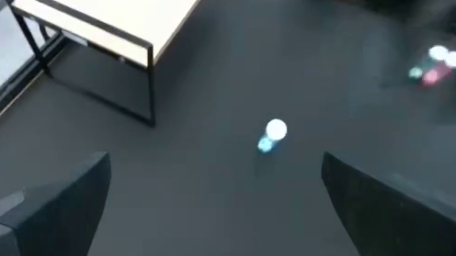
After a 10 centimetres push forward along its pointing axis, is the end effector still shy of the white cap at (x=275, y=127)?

Yes.

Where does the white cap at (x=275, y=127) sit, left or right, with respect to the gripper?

Right.

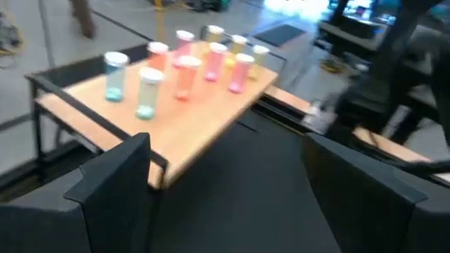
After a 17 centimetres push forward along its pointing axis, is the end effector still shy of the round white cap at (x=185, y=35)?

Yes.

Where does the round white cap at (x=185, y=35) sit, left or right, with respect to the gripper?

Left.

